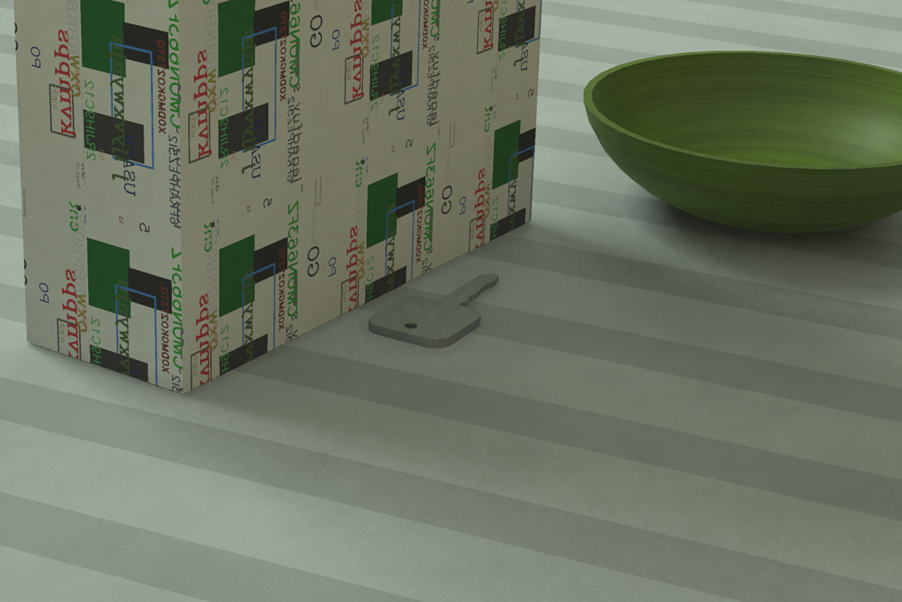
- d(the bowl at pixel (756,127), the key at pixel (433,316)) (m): 0.206
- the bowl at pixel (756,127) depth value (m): 0.837
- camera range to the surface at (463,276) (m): 0.721
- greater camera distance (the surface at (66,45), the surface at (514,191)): surface at (514,191)
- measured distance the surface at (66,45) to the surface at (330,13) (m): 0.077
